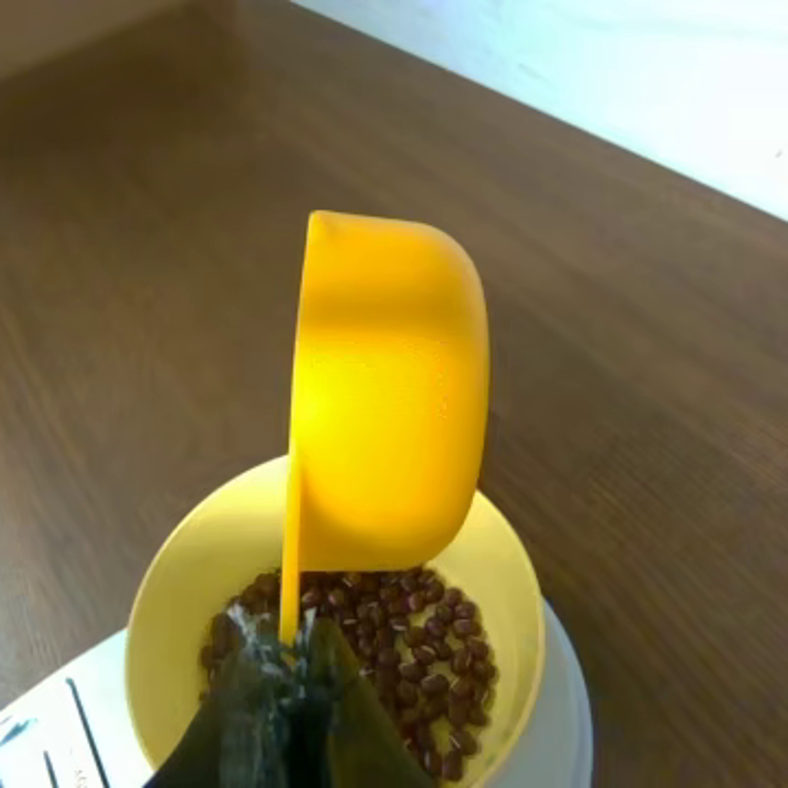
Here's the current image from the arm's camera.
Prompt: Tell me the width of the orange-yellow plastic scoop seen at (388, 412) in the real world.
Response: 1.1 inches.

Prompt: Longest visible extent of the orange-yellow plastic scoop seen at (388, 412)?
1. 4.1 inches
2. 2.1 inches
Response: 2. 2.1 inches

Prompt: In the actual world, the orange-yellow plastic scoop seen at (388, 412) is how far from the scale seen at (58, 740)?
1. 18.6 inches
2. 4.3 inches
3. 38.9 inches
4. 8.9 inches
Response: 4. 8.9 inches

Prompt: Which is farther from the spot the photo was taken from, the scale seen at (58, 740) or the orange-yellow plastic scoop seen at (388, 412)?
1. the orange-yellow plastic scoop
2. the scale
Response: 2. the scale

